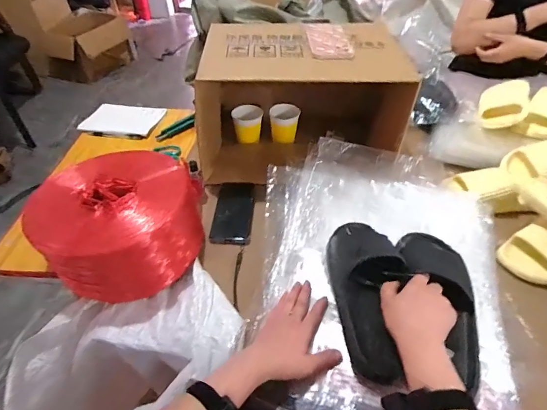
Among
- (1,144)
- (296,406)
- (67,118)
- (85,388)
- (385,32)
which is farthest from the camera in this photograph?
(67,118)

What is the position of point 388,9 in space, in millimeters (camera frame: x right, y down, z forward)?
(753, -1284, 2528)

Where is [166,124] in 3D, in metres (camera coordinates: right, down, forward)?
(-0.298, -0.225, 1.059)

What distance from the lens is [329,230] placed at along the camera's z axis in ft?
2.293

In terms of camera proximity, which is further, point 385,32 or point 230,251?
point 385,32

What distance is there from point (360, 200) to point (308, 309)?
0.255m

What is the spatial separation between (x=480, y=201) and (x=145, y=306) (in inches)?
25.27

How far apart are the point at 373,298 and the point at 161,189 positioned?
375 mm

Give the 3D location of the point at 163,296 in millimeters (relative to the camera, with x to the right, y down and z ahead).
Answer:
(-181, 152, 626)

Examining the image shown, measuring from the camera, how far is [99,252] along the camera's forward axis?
1.886ft

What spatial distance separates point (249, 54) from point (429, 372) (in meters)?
0.618

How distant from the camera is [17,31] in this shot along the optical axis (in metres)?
2.110

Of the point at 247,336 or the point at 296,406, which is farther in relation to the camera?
the point at 247,336

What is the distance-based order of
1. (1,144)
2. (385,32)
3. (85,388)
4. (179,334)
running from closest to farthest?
(179,334), (85,388), (385,32), (1,144)

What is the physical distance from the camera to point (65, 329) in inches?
24.12

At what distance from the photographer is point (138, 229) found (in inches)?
22.49

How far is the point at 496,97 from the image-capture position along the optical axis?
987mm

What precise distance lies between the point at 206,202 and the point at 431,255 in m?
0.440

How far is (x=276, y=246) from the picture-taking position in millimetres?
666

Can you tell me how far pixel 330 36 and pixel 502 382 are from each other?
67.0 cm

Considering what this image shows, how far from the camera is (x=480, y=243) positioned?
0.667 metres

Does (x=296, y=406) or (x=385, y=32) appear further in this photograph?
(x=385, y=32)

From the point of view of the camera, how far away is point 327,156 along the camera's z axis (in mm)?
768
